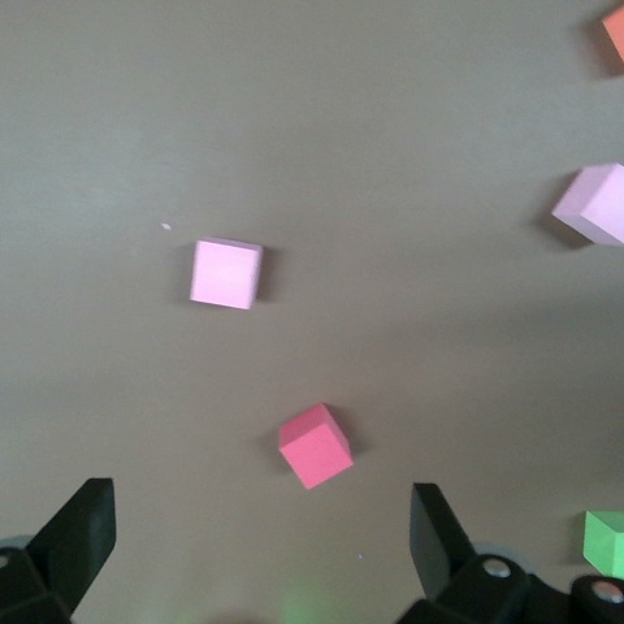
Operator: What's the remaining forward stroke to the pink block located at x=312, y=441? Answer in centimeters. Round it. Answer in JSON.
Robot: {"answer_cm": 38}
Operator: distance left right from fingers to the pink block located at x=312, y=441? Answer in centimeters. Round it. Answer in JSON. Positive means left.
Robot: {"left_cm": -3}
